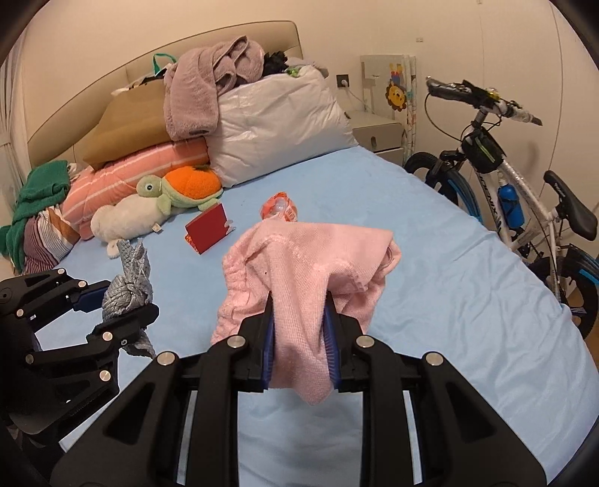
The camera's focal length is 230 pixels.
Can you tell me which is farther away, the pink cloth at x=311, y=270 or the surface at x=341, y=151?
The surface at x=341, y=151.
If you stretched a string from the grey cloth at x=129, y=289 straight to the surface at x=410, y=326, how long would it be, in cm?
33 centimetres.
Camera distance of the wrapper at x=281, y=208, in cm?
44 centimetres.
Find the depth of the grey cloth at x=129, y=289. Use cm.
12 centimetres.
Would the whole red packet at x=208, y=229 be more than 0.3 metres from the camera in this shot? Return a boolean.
True
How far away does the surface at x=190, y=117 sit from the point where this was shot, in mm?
488 millimetres.
